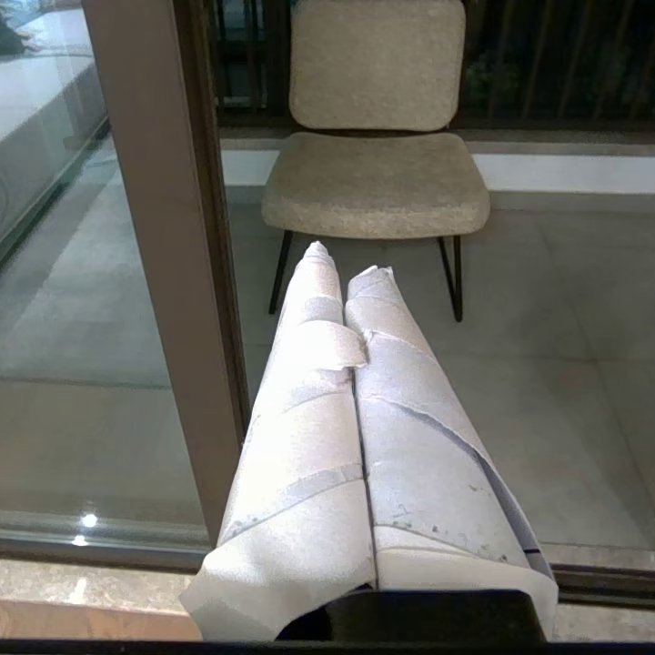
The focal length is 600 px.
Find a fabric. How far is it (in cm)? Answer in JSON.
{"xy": [352, 187], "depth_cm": 175.9}
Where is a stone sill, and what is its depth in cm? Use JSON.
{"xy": [490, 142], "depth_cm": 223.5}
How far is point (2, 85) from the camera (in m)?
0.59
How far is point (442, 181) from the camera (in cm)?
175.3
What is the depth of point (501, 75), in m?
2.19
